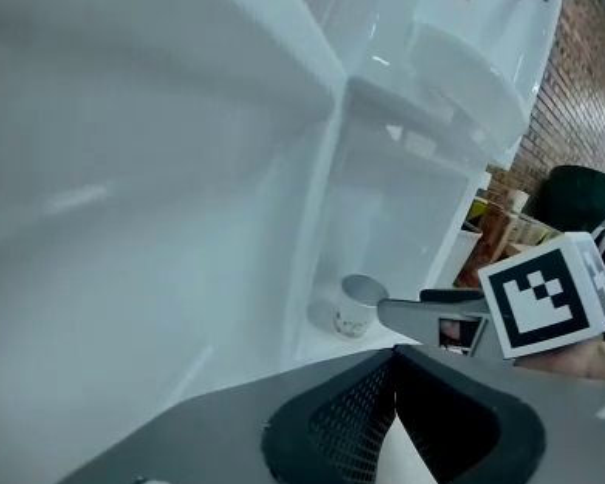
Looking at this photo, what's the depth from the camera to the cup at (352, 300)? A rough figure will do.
31 cm
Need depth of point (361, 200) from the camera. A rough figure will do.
42 cm
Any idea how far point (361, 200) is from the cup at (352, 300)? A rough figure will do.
20 cm
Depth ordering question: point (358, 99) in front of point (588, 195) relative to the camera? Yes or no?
yes
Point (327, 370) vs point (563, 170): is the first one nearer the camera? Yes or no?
yes
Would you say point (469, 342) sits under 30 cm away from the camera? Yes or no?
yes
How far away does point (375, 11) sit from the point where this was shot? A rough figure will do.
10 cm
